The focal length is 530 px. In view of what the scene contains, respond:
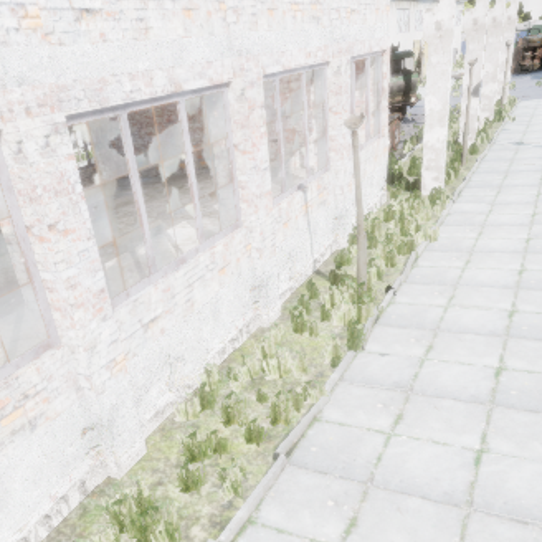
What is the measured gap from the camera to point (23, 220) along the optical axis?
5146 mm

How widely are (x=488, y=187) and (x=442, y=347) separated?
1057 centimetres

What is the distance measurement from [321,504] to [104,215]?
38.5ft

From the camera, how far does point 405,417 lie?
6956 mm

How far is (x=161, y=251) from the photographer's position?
11.0 m

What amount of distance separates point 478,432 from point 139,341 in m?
4.34

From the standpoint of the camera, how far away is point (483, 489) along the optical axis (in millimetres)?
5611

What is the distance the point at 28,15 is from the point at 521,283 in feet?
30.4

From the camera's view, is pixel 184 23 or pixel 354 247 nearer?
pixel 184 23

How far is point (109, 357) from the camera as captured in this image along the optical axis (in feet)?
19.3

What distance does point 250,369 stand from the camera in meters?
8.10

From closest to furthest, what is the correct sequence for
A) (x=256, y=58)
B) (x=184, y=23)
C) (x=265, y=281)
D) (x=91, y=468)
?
1. (x=91, y=468)
2. (x=184, y=23)
3. (x=256, y=58)
4. (x=265, y=281)

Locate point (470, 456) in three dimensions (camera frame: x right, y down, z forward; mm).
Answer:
(2256, 2160, 6148)

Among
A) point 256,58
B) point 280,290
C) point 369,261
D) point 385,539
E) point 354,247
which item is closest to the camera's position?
point 385,539

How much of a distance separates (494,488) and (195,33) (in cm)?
669

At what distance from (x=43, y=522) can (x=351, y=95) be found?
40.4 feet

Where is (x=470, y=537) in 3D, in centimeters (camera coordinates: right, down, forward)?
(191, 258, 503)

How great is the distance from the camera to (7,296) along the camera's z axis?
371 inches

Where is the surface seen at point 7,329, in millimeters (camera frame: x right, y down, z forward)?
(-4195, 919, 7899)

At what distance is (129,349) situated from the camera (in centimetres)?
652

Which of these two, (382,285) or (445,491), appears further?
(382,285)

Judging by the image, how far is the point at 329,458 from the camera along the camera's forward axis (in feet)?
20.5

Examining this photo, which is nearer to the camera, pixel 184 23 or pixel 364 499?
pixel 364 499
